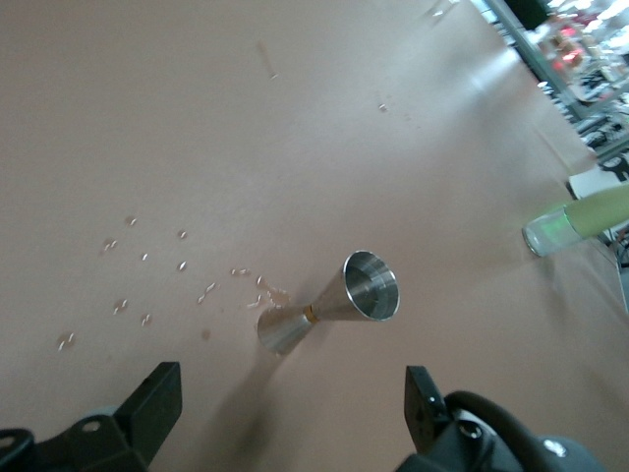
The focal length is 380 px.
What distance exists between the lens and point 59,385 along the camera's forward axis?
22.1 cm

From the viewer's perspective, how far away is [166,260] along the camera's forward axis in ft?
0.960

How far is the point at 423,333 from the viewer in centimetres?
43.7

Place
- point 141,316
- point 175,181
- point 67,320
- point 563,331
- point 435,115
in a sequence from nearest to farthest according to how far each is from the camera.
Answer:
point 67,320, point 141,316, point 175,181, point 563,331, point 435,115

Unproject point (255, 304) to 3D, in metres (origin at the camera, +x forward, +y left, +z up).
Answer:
(0.322, 0.053, -0.054)

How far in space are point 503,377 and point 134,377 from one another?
0.452 meters

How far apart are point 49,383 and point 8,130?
17.7 centimetres

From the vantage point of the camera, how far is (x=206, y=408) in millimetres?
264

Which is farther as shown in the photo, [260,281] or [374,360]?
[374,360]

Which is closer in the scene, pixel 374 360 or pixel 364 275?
pixel 364 275

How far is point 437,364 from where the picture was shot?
0.429 metres

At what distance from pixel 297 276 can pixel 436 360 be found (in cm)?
19.7

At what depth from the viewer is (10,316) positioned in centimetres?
22.1

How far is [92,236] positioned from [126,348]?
3.26 inches

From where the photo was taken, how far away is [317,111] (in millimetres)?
504

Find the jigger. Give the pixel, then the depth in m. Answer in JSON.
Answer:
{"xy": [328, 304], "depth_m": 0.271}

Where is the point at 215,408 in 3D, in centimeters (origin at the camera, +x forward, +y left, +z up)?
(26.7, 7.2, -11.9)

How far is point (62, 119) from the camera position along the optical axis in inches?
11.45
